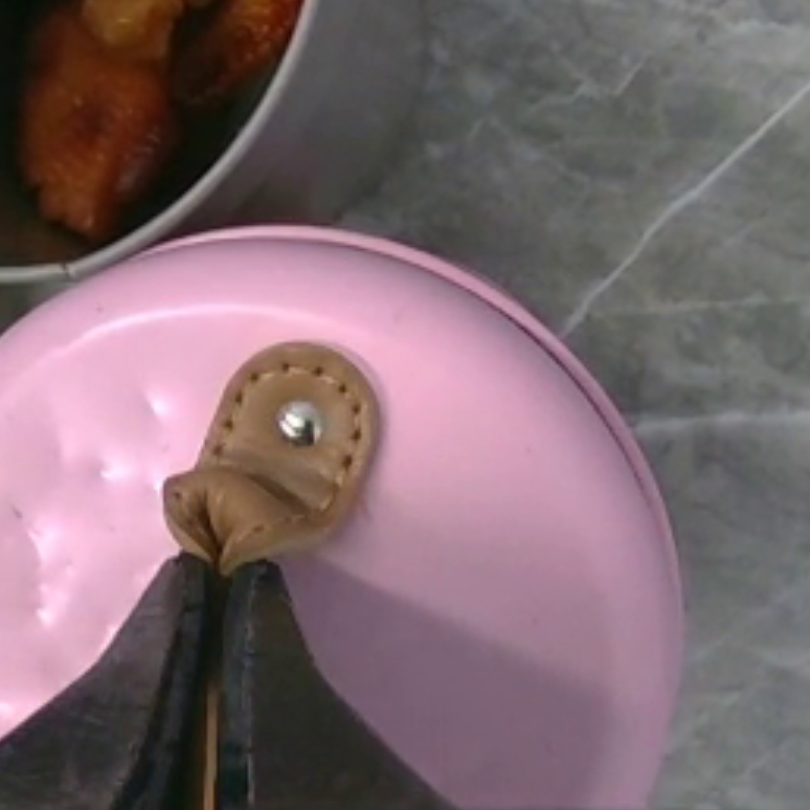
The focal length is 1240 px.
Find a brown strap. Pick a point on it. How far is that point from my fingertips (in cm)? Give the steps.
Where the fingertips would meet: at (220, 586), depth ≈ 14.9 cm
Brown strap: at (287, 453), depth ≈ 14.7 cm
Forward = object depth − fingertip depth = 14.7 − 14.9 = -0.2 cm
Right of the fingertips ≈ 0.8 cm
Down from the fingertips ≈ -1.6 cm
Distance = √(forward² + right² + down²) = √((-0.2)² + 0.8² + (-1.6)²) = 1.8 cm
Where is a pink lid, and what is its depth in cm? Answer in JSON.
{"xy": [488, 610], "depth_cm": 14.9}
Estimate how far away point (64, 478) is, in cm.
15.8
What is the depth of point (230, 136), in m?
0.299
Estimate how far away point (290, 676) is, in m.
0.103
